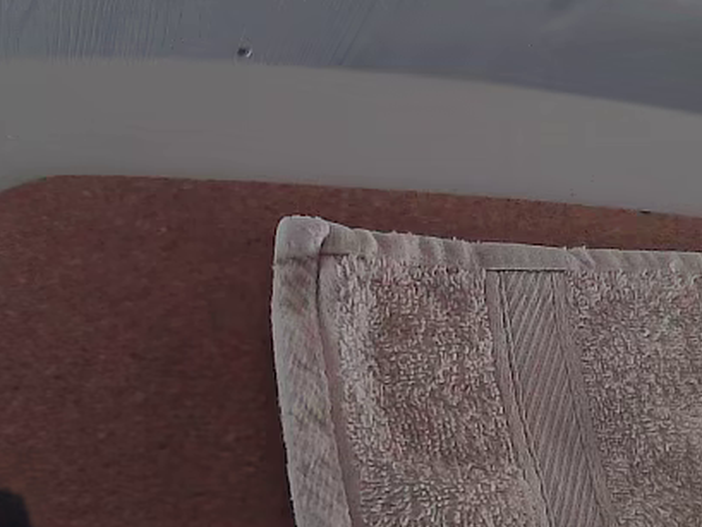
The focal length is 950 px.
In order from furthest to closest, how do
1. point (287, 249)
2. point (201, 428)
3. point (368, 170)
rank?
1. point (368, 170)
2. point (287, 249)
3. point (201, 428)

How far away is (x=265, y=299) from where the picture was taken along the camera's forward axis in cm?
24.7

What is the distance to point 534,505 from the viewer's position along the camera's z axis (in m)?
0.24

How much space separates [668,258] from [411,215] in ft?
0.29

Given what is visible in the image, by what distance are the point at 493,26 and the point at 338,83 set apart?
16.40 inches

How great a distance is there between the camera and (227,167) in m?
0.27

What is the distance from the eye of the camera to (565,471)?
0.25 meters

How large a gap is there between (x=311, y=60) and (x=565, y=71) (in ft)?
0.67

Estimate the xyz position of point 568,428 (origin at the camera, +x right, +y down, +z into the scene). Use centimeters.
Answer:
(6.0, 4.5, 25.4)

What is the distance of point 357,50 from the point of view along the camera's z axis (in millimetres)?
684

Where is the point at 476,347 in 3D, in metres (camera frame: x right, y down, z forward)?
(0.034, 0.023, 0.258)

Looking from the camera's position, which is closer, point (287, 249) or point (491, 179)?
point (287, 249)

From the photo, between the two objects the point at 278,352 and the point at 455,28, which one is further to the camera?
the point at 455,28

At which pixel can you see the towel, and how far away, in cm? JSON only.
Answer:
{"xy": [462, 466], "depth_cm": 23.9}

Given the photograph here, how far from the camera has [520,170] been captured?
29.6 centimetres

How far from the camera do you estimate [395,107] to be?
0.970 feet

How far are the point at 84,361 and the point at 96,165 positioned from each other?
2.35 inches

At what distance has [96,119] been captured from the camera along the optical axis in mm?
261
